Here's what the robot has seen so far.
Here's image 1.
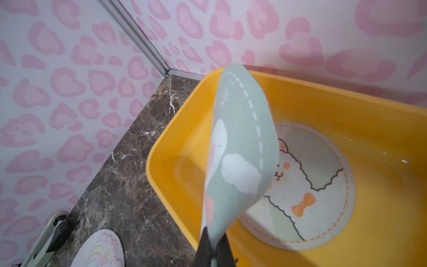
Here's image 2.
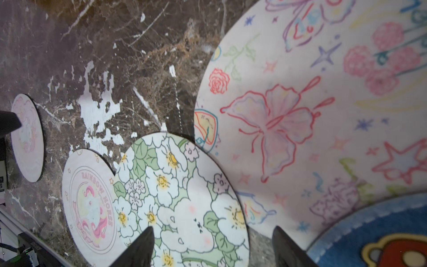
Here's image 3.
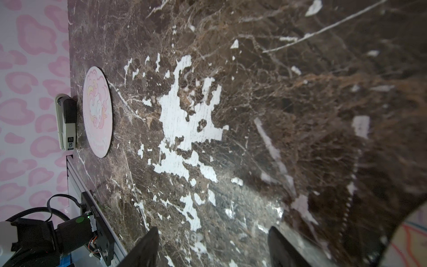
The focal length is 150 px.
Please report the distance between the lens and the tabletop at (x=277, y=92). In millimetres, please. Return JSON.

{"answer_mm": 103}

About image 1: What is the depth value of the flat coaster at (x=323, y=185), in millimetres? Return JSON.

{"answer_mm": 201}

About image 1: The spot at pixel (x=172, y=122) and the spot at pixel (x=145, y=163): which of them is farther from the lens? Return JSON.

{"answer": "spot at pixel (x=145, y=163)"}

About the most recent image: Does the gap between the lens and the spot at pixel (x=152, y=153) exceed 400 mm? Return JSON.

{"answer": false}

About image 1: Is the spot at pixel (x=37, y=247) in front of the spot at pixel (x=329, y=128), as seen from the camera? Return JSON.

{"answer": false}

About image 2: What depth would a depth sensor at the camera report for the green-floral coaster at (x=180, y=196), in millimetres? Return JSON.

{"answer_mm": 154}

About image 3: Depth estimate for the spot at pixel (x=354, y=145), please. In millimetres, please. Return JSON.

{"answer_mm": 82}

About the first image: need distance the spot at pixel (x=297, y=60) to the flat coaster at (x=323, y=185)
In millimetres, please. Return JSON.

{"answer_mm": 189}

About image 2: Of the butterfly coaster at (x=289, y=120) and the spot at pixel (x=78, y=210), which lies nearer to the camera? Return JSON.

{"answer": "butterfly coaster at (x=289, y=120)"}

